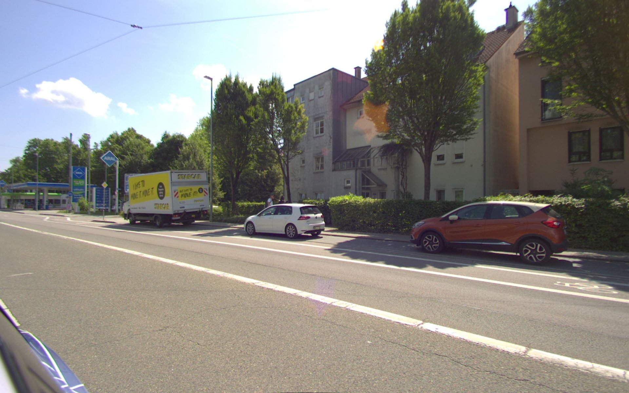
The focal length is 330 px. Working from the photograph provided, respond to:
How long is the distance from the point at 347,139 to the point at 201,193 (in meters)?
11.6

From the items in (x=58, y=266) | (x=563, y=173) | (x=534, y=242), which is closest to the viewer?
(x=58, y=266)

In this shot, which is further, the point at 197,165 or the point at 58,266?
the point at 197,165

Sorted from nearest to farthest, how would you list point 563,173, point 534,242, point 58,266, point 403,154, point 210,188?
1. point 58,266
2. point 534,242
3. point 563,173
4. point 403,154
5. point 210,188

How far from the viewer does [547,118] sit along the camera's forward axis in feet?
52.0

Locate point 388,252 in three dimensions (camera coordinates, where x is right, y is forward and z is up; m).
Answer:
(2.51, 10.46, -1.77)

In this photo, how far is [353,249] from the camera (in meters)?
11.0

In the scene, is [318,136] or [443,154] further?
[318,136]

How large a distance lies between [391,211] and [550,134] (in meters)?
8.89

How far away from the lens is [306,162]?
87.7ft

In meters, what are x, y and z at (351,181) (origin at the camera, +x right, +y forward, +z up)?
(2.95, 23.09, 0.96)

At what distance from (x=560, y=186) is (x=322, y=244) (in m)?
12.2

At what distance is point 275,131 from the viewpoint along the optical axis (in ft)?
64.8

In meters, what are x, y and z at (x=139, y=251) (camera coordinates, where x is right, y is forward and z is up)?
(-5.19, 9.98, -1.67)

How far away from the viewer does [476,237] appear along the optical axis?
904 centimetres

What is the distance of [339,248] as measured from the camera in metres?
11.2

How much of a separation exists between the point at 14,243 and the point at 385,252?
1398 centimetres

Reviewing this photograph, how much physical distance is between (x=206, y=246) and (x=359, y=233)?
7325 millimetres

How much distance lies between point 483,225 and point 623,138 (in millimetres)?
10621

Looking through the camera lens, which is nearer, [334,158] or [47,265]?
[47,265]

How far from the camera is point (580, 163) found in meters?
15.1

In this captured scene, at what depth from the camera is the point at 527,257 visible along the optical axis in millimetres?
8200

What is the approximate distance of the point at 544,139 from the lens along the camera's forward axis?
16093 mm
